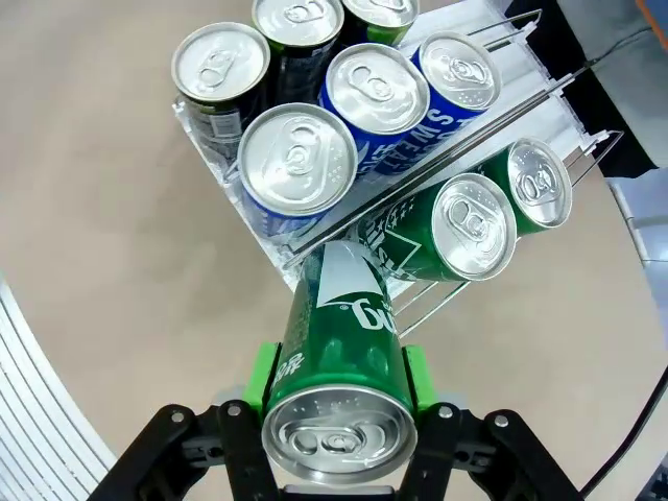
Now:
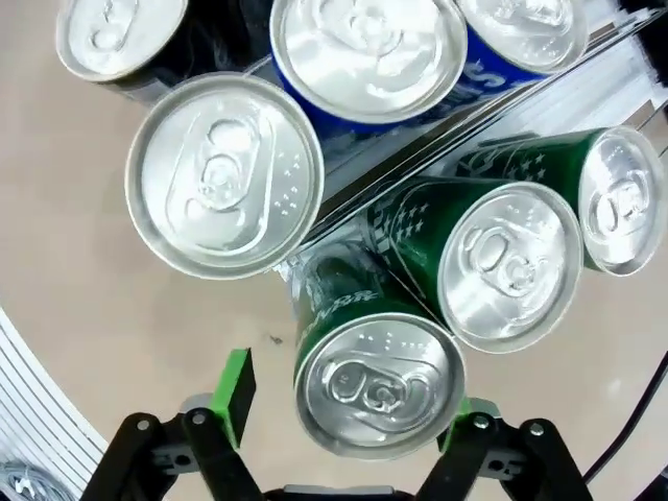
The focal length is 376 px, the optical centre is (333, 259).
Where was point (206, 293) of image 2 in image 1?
[228, 309]
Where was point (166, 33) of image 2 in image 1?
[249, 84]
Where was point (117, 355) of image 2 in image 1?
[138, 367]
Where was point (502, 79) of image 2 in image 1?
[452, 118]
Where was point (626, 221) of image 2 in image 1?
[545, 193]
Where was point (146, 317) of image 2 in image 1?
[171, 331]
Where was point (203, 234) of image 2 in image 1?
[283, 189]
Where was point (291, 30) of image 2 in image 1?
[336, 83]
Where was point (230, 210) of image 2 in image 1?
[302, 175]
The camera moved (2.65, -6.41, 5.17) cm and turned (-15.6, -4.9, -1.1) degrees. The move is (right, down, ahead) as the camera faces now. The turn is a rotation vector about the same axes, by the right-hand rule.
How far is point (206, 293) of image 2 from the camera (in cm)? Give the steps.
Same point in image 1: (228, 309)
Lens distortion: small
Corrected for the turn = (228, 309) rotated by (15.6, 4.9, 1.1) degrees = (262, 204)
Shift in y = 204 − 293 = -89 px
Pixels from centre = 204 − 259 = -55 px
Depth = (focal length × move down − pixels from centre × move ahead) / shift = (376 × (-6.41) − (-55) × 5.17) / (-89) = (-2410.16 − (-284.35)) / (-89) = -2125.81 / (-89) = 23.9 cm
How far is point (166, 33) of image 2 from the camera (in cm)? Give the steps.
Same point in image 1: (249, 84)
Lens distortion: too large to triangulate
Depth by eye ≈ 9.3 cm
